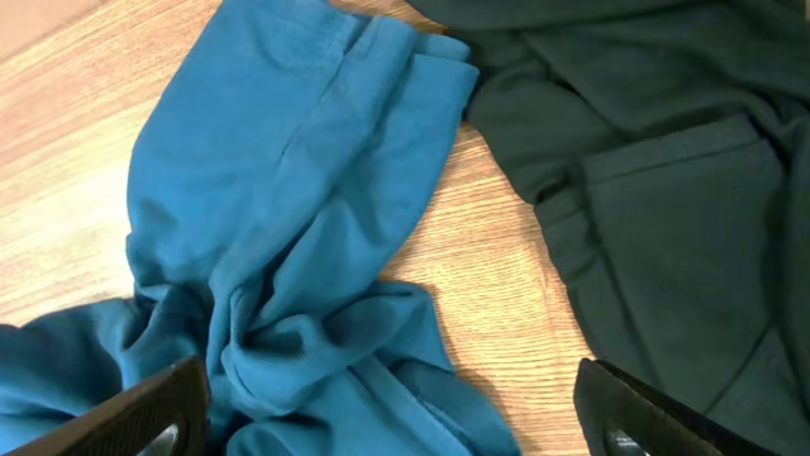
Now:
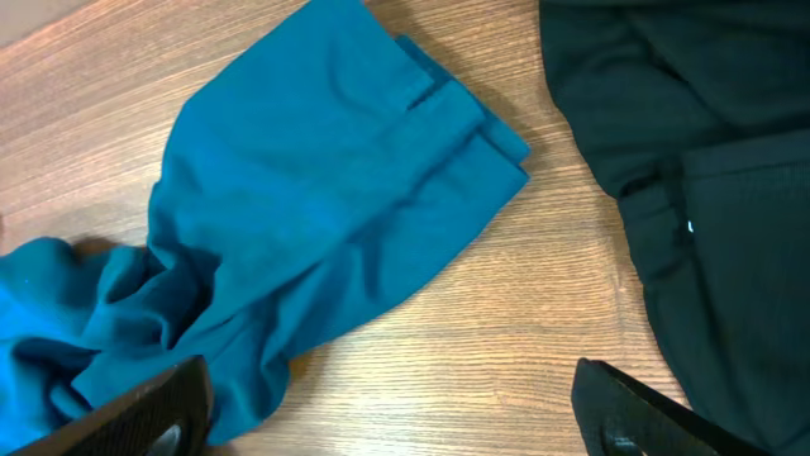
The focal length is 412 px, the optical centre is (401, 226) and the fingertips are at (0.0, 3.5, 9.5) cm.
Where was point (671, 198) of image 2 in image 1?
[579, 201]
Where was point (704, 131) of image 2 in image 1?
[599, 138]
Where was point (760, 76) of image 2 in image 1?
[640, 86]
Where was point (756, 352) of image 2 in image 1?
[665, 338]
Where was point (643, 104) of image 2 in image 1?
[546, 116]
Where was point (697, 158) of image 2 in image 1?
[595, 163]
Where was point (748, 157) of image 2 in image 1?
[637, 159]
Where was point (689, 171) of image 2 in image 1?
[590, 175]
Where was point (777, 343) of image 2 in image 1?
[682, 329]
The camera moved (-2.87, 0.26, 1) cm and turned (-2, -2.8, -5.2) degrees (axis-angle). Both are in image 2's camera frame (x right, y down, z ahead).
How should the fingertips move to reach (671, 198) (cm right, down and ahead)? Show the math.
Match in image 1: (579, 201)
Lens distortion: small
With the camera's turn undone = (579, 201) rotated by (2, 2.8, 5.2) degrees = (606, 203)
Shift in x = 606 - 671 = -65 px
Pixels from centre = 606 - 401 = 205 px
Depth = (focal length · move right - pixels from centre · move ahead) / shift = (412 · (-2.87) - 205 · 1) / (-65) = (-1182.44 - 205) / (-65) = -1387.44 / (-65) = 21.3 cm
Right of the camera ≈ 14.2 cm
Down from the camera ≈ -1.5 cm
From the fingertips = (right, down, depth) - fingertips = (14.2, -1.5, 21.3) - (0.0, 3.5, 9.5) = (14.2, -5.0, 11.8) cm
Between the fingers? no
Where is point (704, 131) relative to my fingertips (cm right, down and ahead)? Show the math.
Match in image 1: (599, 138)
Lens distortion: small
With the camera's turn undone = (599, 138) rotated by (2, 2.8, 5.2) degrees = (634, 140)
Shift in x = 634 - 704 = -70 px
Pixels from centre = 634 - 401 = 233 px
Depth = (focal length · move right - pixels from centre · move ahead) / shift = (412 · (-2.87) - 233 · 1) / (-70) = (-1182.44 - 233) / (-70) = -1415.44 / (-70) = 20.2 cm
Right of the camera ≈ 15.1 cm
Down from the camera ≈ -4.7 cm
From the fingertips = (right, down, depth) - fingertips = (15.1, -4.7, 20.2) - (0.0, 3.5, 9.5) = (15.1, -8.2, 10.7) cm
Between the fingers? no
